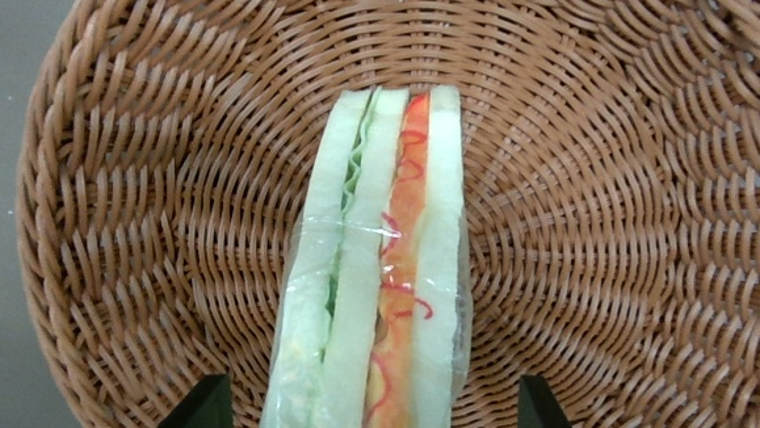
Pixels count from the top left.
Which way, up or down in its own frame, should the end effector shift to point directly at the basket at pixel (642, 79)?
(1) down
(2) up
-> 2
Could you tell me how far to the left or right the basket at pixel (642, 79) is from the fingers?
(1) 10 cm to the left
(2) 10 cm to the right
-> 2
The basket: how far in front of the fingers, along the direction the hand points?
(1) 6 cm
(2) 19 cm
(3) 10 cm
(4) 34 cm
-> 1
